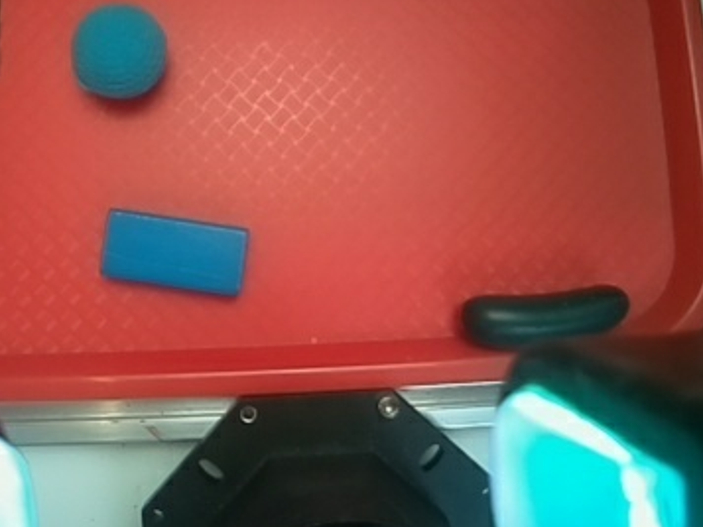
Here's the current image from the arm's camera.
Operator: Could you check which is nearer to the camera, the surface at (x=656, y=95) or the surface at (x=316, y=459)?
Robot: The surface at (x=316, y=459)
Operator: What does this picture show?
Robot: A textured red tray holds a teal ball, a blue rectangular block and a dark, elongated, slightly curved object, with parts of a gripper at the bottom edge.
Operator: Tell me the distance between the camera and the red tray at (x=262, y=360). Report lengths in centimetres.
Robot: 27.8 cm
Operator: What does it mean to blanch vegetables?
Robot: Boil them briefly, then cool them quickly.
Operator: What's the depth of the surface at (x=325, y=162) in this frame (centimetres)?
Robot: 29.1 cm
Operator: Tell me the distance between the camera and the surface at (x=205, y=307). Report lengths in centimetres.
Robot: 28.3 cm
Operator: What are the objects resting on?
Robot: A textured red tray.
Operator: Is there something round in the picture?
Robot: Yes, there is a round ball.
